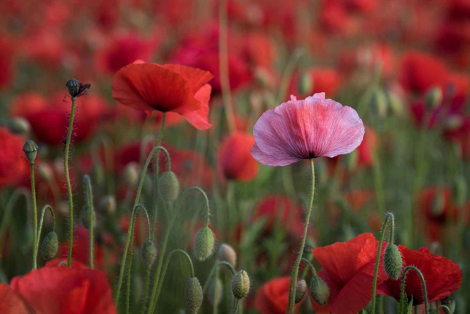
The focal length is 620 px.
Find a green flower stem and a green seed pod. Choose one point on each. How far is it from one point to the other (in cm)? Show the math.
Green flower stem: pixel (68, 181), depth ≈ 36.0 cm
Green seed pod: pixel (392, 261), depth ≈ 34.7 cm
Offset in the image plane ≈ 19.0 cm
Depth offset = 36.0 - 34.7 = 1.3 cm
Total distance = √(offset in the image plane² + depth offset²) = √(19.0² + 1.3²) = 19.0 cm
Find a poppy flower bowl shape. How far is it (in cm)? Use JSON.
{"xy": [306, 131], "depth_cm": 35.3}
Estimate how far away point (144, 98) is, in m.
0.389
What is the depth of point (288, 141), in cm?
36.0
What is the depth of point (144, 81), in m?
0.376
